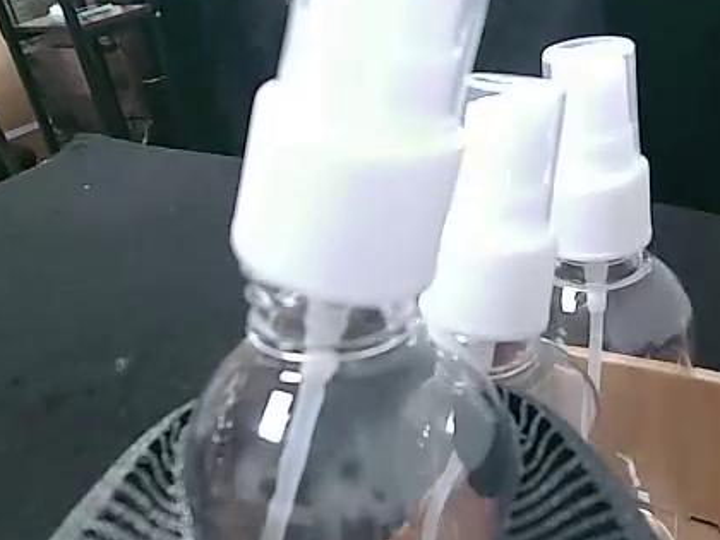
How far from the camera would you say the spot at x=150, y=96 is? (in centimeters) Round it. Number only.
178
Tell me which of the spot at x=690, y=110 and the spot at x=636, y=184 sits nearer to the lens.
spot at x=636, y=184
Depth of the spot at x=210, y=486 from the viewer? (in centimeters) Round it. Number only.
10
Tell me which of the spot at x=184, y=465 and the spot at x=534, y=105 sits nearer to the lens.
spot at x=184, y=465
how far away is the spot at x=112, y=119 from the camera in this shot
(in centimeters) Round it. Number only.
172
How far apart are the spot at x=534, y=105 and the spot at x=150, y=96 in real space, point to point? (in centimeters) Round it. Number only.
176
